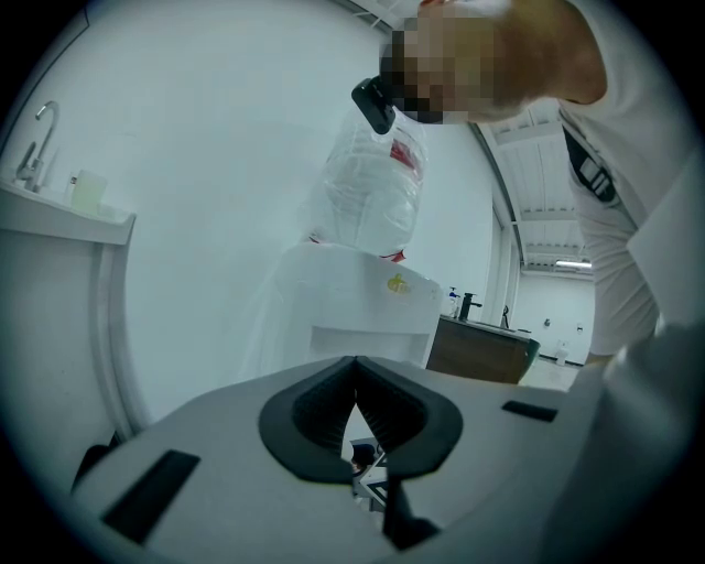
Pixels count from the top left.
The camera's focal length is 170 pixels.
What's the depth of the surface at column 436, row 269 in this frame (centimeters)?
Around 79.1 cm

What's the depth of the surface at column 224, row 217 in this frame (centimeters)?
Around 33.6 cm

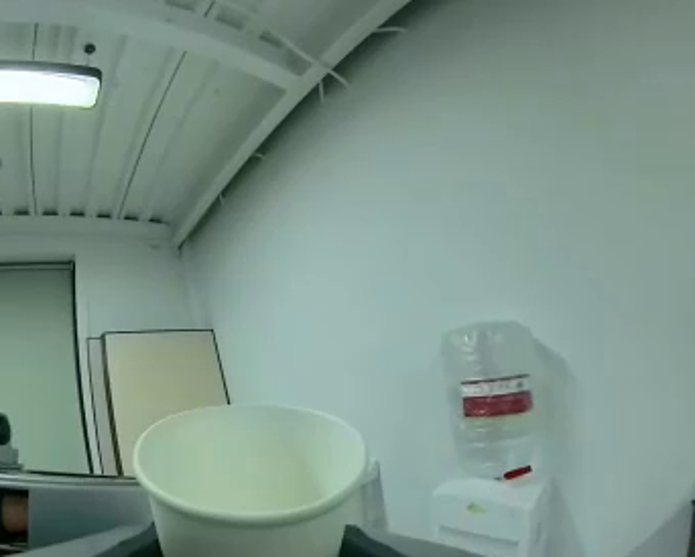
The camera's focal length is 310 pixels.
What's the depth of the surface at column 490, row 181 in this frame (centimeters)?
Around 113.6 cm

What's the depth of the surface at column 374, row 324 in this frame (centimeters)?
Around 137.0 cm

